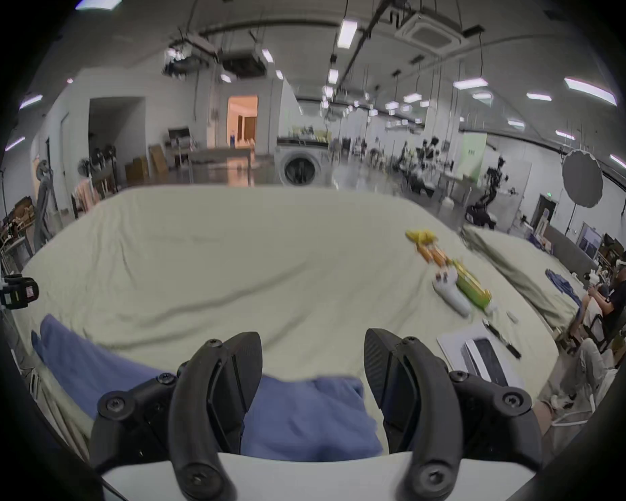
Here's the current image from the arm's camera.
* **the spot at column 211, row 107 depth (from camera) (m):** 4.76
* **lens-to-spot at column 186, row 165 distance (m):** 4.77
* **the spot at column 364, row 116 depth (m):** 6.22
* **depth order the spot at column 283, row 261 vs the spot at column 317, row 409 - farther:** spot at column 283, row 261
* **estimated 3D distance, the spot at column 154, row 255 to the spot at column 211, row 107 (m):** 7.23
* **the spot at column 398, row 186 or the spot at column 154, row 255 farther away:** spot at column 398, row 186
